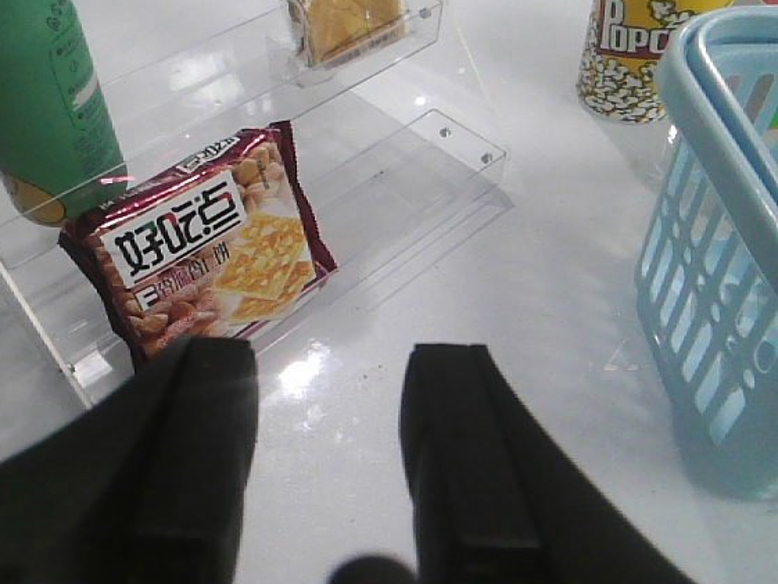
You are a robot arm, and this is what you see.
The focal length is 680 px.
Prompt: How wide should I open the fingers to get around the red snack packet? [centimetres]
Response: 13.7 centimetres

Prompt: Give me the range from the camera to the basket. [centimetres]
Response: 34.8 centimetres

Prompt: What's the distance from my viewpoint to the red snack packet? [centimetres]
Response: 39.1 centimetres

